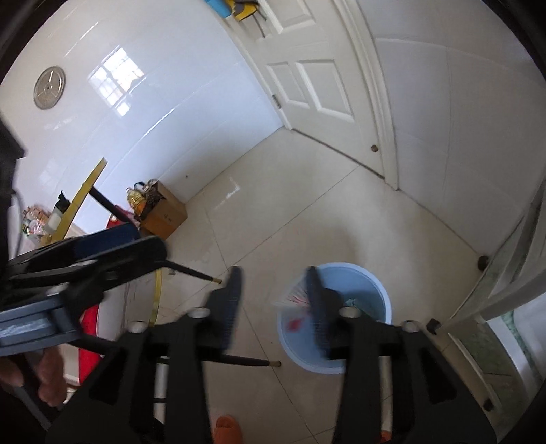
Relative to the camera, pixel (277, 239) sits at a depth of 87.1 centimetres.
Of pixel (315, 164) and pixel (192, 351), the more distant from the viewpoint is pixel (315, 164).
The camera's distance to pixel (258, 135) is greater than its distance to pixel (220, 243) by 35.4 centimetres.
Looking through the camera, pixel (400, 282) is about 55.1 centimetres away.
